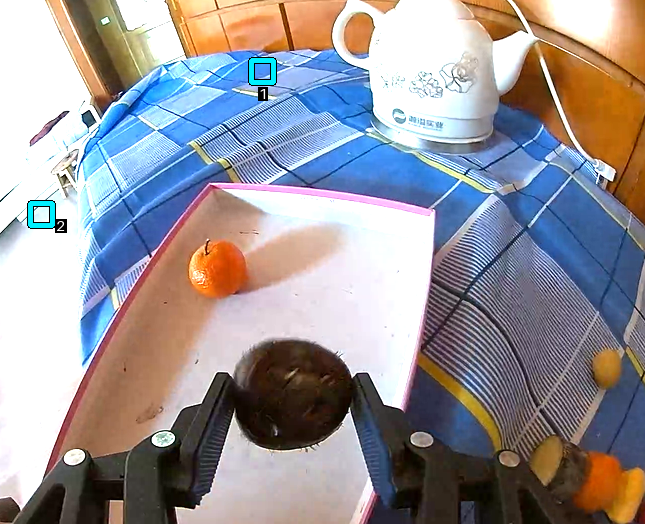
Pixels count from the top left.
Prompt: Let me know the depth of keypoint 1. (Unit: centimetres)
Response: approx. 56.6 centimetres

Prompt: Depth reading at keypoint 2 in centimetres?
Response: approx. 145.6 centimetres

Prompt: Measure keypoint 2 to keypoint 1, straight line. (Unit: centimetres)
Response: approx. 199.6 centimetres

